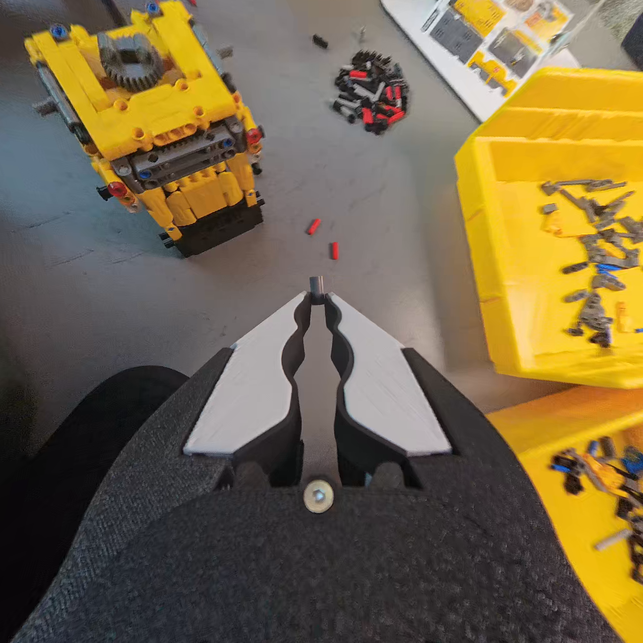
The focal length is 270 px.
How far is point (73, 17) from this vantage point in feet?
0.81

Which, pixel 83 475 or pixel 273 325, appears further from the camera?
pixel 83 475

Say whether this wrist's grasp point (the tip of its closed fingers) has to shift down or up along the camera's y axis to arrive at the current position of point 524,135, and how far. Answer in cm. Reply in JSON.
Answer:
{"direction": "up", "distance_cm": 14.6}

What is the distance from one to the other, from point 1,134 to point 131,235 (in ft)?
0.43

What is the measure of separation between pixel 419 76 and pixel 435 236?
0.18 metres

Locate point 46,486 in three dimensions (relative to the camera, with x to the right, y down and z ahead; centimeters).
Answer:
(-18.1, 10.8, 17.7)

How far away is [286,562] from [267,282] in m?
0.21

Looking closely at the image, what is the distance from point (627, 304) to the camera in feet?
0.93

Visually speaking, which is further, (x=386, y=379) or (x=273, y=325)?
(x=273, y=325)

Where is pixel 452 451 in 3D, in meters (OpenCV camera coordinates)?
(0.031, 0.031, 0.064)

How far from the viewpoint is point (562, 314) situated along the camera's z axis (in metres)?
0.27

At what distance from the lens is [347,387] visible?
0.08 metres

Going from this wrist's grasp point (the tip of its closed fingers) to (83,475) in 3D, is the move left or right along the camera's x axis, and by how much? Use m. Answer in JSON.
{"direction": "left", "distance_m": 0.159}

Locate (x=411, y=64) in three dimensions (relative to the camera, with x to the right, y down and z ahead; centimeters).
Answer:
(9.8, -28.1, 29.5)

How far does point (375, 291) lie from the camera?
25.2 centimetres

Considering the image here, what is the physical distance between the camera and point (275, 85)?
0.27m

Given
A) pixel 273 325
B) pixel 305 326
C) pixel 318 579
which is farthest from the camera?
pixel 305 326

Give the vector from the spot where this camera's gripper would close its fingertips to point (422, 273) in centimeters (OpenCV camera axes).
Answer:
(9.8, -3.2, 10.9)

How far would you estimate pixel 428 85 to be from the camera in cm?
29.4

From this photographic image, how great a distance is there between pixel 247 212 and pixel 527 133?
9.71 inches

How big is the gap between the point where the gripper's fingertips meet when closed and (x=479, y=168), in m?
0.19

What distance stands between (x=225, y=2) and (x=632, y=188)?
484 millimetres

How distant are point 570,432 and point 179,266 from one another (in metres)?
0.29

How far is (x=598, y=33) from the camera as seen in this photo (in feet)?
1.13

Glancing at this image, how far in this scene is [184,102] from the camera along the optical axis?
141mm

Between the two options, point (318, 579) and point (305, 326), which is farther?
point (305, 326)

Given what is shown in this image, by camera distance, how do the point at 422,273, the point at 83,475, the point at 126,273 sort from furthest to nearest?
the point at 422,273 > the point at 126,273 > the point at 83,475
